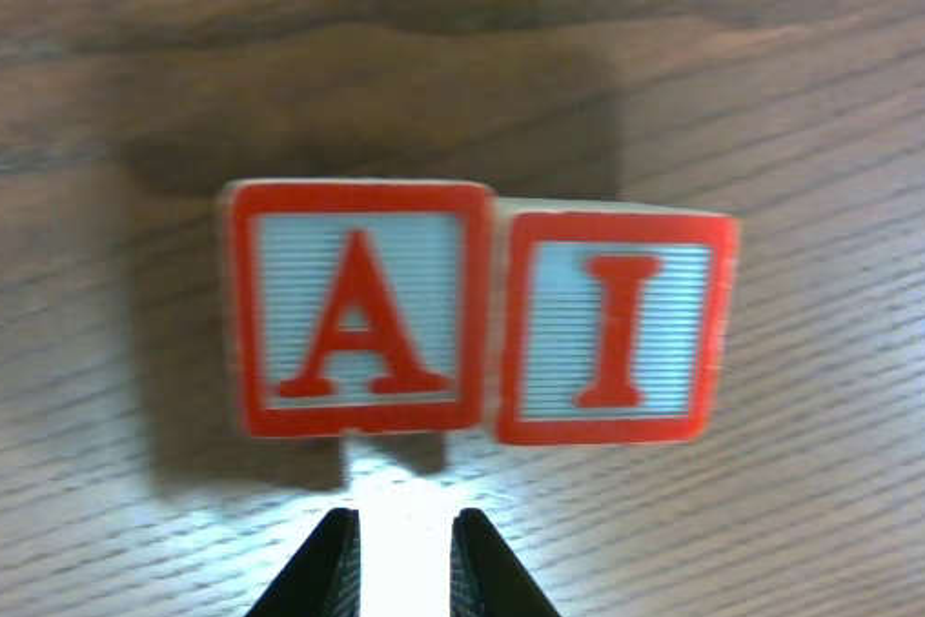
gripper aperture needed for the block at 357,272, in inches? 1.1
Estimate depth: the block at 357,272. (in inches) 2.6
